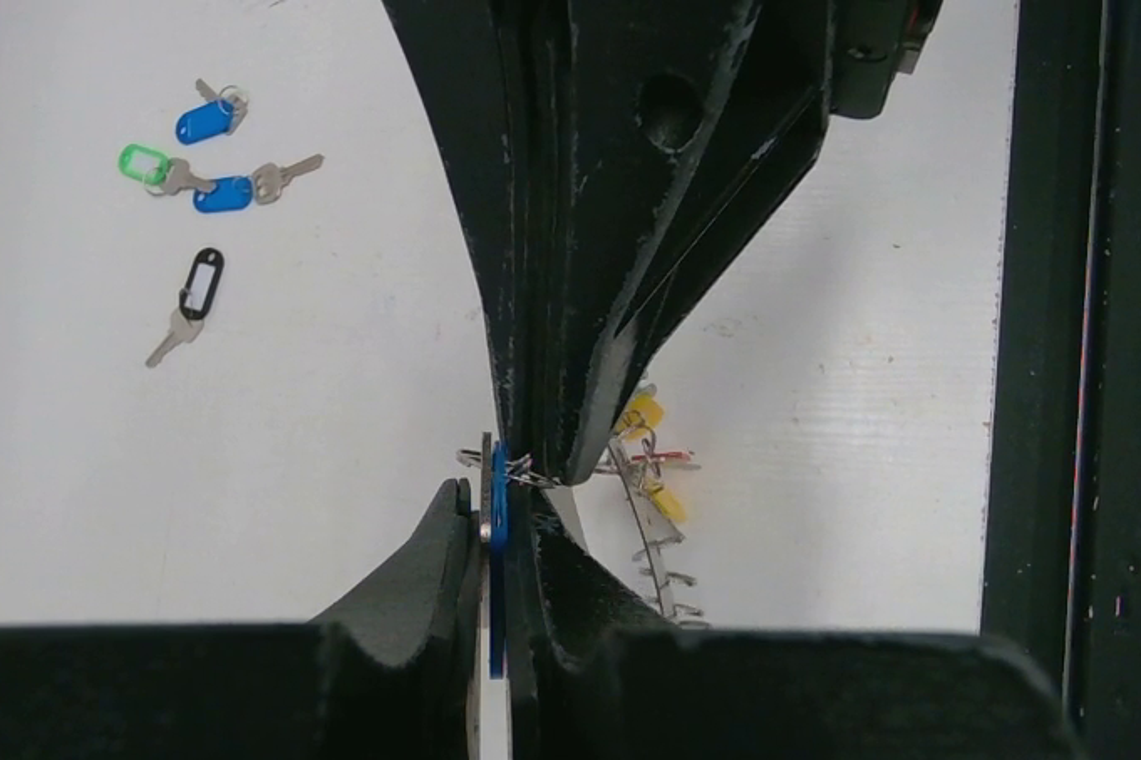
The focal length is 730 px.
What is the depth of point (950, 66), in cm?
33.1
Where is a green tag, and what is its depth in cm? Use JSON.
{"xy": [143, 163], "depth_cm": 49.8}
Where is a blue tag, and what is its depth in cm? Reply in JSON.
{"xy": [232, 196], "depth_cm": 46.6}
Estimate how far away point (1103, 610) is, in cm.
29.4
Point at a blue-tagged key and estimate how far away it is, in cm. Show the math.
Location: (211, 121)
Edges: (202, 139), (225, 87)
Apparent span = √((225 - 202)² + (139 - 87)²) = 57 px
Actual span ≈ 3.8 cm
Depth = focal length · actual span / apparent span = 730 · 3.8 / 57 = 48.7 cm
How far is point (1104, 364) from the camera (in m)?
0.303
